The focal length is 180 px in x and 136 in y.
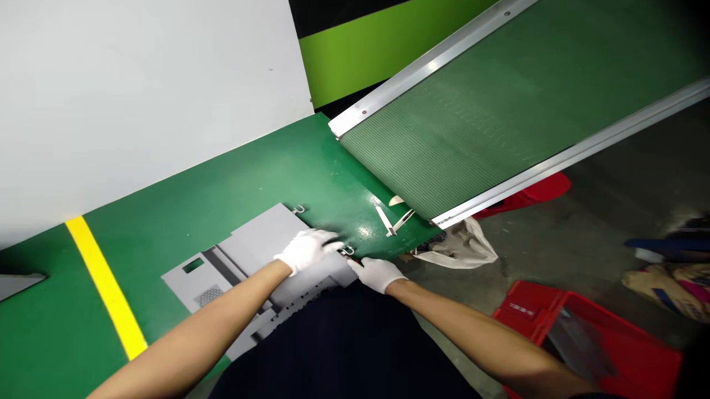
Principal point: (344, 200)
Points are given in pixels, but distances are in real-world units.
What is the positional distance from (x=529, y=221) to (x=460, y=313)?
1711 mm

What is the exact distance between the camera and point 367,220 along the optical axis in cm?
56.1

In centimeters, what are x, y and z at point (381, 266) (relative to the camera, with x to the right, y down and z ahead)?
(9.1, 21.3, 42.9)

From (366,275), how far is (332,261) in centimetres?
10.5

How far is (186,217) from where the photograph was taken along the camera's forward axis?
0.582m

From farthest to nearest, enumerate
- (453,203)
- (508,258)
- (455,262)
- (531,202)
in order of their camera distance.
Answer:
(508,258), (531,202), (455,262), (453,203)

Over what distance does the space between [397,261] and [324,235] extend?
1.042 meters

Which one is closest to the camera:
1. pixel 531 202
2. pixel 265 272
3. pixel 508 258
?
pixel 265 272

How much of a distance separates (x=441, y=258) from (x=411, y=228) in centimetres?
29.2

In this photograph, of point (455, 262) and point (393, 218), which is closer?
point (393, 218)

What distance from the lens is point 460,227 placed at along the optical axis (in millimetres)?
890

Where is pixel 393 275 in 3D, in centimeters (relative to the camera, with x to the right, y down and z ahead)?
(11.4, 23.1, 41.1)

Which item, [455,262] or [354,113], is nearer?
[354,113]

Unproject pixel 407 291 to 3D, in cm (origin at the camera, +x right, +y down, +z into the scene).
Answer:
(13.2, 25.4, 37.2)

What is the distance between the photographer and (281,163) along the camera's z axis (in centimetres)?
62.8

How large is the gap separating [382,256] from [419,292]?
176 millimetres

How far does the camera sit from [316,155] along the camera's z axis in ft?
2.070

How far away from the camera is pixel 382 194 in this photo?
1.940 feet

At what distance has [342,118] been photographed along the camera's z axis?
0.505m

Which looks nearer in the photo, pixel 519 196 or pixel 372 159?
pixel 372 159

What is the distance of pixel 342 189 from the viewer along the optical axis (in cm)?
59.6

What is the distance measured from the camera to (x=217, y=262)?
1.616 feet

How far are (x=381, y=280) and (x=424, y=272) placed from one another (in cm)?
105.8
